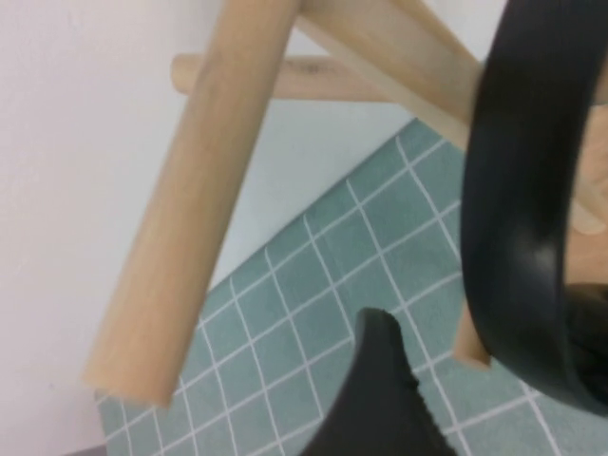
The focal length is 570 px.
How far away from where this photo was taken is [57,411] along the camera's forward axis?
0.64 meters

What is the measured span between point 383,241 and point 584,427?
0.542 feet

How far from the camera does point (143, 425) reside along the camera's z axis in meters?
0.57

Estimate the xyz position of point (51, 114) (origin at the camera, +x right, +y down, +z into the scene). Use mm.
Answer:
(-130, -64, 307)

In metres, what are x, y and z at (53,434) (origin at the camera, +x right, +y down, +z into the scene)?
(-0.280, 0.229, 0.667)

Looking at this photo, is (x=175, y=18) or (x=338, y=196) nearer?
(x=175, y=18)

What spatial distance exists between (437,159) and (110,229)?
233 mm

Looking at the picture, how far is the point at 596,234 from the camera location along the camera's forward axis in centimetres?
27.2

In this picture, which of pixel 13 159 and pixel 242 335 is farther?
pixel 242 335

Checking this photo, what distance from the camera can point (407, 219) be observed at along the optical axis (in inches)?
15.38

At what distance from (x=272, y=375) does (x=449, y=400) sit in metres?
0.16

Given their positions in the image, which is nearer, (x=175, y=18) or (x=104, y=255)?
(x=175, y=18)

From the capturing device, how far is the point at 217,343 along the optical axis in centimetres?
51.0

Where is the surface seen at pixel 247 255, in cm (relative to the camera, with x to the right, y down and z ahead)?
(-4.3, 1.7, 49.5)

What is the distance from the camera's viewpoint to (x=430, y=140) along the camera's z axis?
1.262ft

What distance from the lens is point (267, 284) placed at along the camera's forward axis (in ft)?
1.56

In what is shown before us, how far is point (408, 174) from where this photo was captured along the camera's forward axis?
0.39 m

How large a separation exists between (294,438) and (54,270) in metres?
0.22

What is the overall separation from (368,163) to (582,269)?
180 millimetres

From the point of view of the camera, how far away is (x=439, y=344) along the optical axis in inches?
14.18

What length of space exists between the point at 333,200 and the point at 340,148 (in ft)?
0.14
